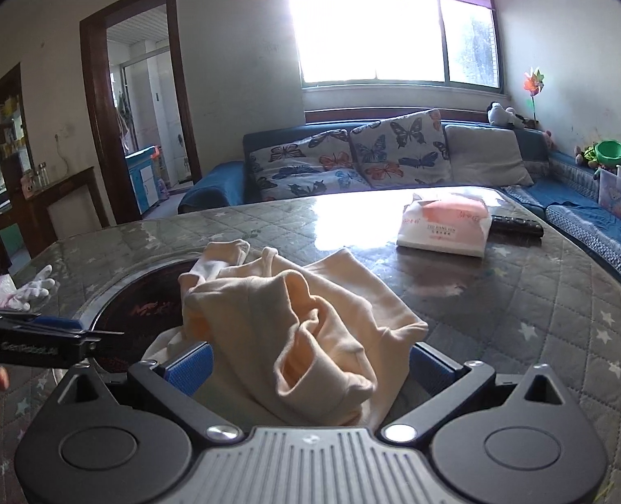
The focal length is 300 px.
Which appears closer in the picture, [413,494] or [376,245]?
[413,494]

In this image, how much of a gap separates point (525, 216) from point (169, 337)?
0.58 meters

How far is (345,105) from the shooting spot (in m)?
2.36

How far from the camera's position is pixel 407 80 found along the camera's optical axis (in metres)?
2.38

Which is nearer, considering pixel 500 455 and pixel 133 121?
pixel 500 455

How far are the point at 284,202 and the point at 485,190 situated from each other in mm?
444

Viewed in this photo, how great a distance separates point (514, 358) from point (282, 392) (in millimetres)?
199

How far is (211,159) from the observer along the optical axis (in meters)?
1.99

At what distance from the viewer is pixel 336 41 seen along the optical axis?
2253mm

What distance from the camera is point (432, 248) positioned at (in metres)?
0.37

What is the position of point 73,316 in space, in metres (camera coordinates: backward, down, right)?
(-0.328, 0.085, -0.339)

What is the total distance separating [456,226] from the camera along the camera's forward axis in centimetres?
34.9

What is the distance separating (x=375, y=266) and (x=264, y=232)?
20.4 centimetres

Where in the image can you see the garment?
[295, 315]

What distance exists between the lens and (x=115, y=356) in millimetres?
266

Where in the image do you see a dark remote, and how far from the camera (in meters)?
(515, 227), 0.393 meters

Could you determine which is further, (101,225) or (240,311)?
(101,225)

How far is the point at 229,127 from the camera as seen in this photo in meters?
1.90

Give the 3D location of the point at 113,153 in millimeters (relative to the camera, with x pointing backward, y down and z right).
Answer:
(-2024, -837, -1609)
